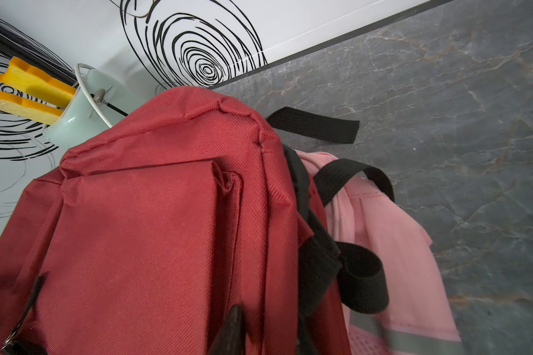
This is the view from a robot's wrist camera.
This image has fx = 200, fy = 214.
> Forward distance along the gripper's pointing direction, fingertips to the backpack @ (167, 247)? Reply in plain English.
2.3 cm along the approach axis.
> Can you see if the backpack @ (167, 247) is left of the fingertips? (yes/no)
yes
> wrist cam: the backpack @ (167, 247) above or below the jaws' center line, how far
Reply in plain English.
Move 0.4 cm up.
